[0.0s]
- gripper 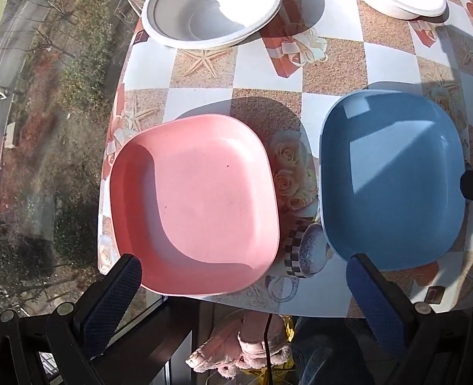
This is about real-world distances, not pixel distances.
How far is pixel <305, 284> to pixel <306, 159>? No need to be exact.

The distance is about 0.11 m.

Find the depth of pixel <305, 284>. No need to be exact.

Pixel <305, 284> sits about 0.21 m away.

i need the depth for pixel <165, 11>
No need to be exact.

Close to 0.21 m.

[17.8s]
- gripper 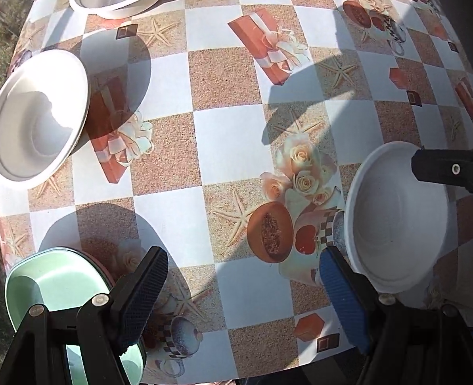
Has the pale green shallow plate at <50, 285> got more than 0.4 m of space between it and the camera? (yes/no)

No

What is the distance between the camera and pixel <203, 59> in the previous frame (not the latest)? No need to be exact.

It's 0.23 m away.

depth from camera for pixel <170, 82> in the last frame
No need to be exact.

Pixel <170, 82> in the last frame sits about 0.22 m away.

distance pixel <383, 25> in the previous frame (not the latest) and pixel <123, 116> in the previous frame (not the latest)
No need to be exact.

Close to 0.31 m.

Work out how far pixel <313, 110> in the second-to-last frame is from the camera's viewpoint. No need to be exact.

Close to 0.21 m.

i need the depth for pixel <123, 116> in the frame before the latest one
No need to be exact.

Somewhere near 0.24 m.

